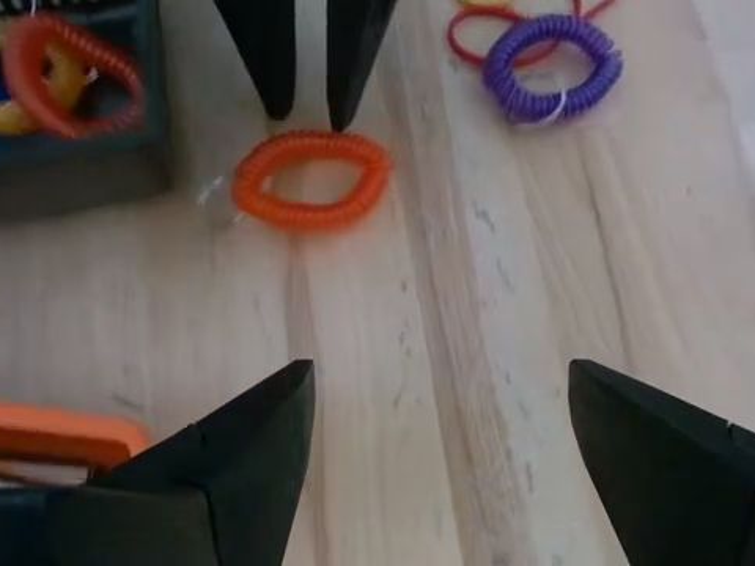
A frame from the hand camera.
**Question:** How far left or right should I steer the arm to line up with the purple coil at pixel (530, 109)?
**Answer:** 42 mm to the right

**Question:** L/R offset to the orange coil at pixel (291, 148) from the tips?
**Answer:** 47 mm to the left

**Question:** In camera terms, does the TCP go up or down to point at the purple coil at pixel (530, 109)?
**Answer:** up

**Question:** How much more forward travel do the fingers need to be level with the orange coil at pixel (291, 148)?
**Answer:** 97 mm

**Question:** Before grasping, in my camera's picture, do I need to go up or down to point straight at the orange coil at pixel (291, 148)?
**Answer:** up

